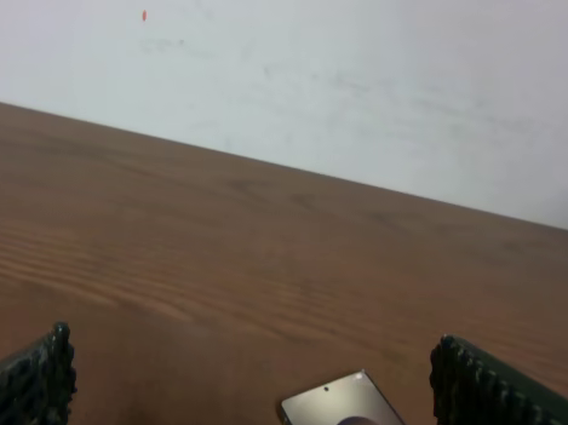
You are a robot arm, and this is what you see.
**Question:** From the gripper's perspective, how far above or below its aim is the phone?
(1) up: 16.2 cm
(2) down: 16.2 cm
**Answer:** 2

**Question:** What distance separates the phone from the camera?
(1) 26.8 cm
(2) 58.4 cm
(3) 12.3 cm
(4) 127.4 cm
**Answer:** 1

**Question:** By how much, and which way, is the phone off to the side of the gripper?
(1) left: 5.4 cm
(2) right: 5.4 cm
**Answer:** 2

